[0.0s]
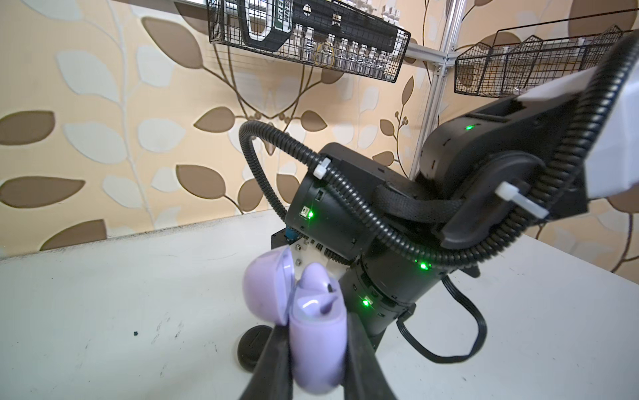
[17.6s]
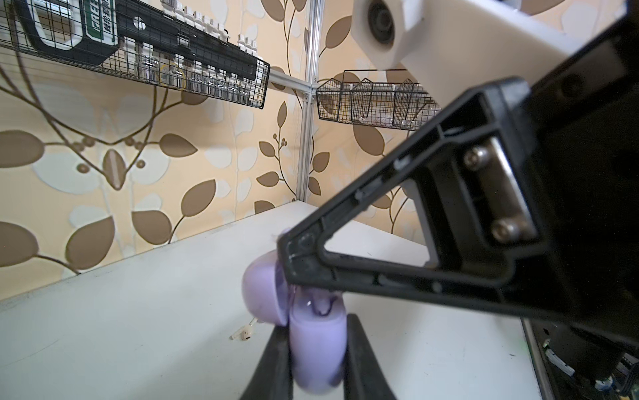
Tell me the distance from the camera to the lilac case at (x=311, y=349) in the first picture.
It's roughly 69 mm from the lens.
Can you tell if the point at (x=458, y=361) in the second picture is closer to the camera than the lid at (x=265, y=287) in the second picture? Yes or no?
No.
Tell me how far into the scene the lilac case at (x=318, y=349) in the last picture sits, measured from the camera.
Close to 70 mm.
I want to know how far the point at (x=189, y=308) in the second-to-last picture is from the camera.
Approximately 319 mm.
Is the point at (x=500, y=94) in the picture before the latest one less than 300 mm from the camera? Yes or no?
No.
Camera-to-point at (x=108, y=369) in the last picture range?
Estimated at 273 mm.
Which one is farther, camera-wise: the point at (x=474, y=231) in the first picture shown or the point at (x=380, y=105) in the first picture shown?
The point at (x=380, y=105) in the first picture shown is further away.
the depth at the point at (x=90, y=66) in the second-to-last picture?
373 mm, roughly.
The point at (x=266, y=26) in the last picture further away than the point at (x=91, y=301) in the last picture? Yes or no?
Yes.
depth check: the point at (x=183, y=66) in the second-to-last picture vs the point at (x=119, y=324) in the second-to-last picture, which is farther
The point at (x=183, y=66) in the second-to-last picture sits farther back.
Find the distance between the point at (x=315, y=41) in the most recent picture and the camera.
Approximately 809 mm.
